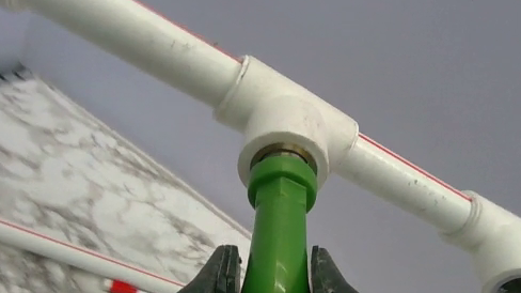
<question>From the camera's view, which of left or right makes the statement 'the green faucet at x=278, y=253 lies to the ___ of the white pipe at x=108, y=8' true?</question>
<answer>right</answer>
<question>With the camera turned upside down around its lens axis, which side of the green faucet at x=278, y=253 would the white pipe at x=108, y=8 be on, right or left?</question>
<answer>right</answer>
